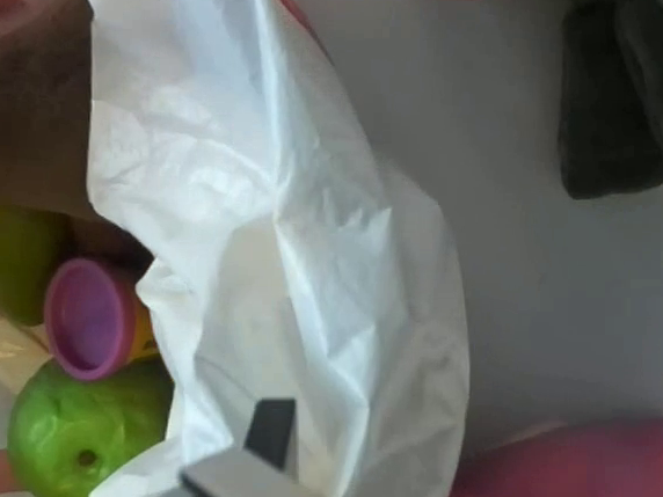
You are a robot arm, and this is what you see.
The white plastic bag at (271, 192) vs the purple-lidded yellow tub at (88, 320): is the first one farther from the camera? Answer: No.
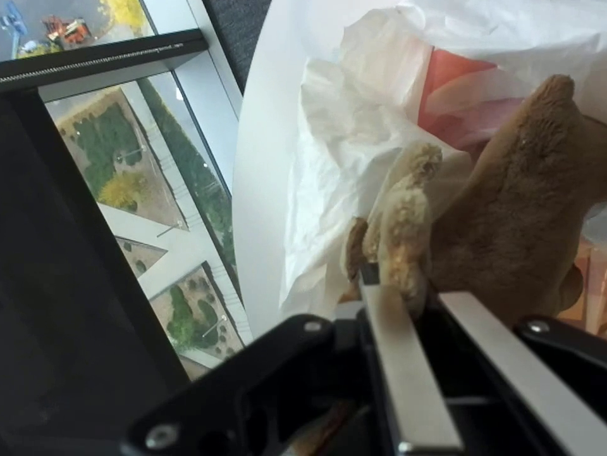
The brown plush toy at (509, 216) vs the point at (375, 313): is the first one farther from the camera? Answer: Yes.
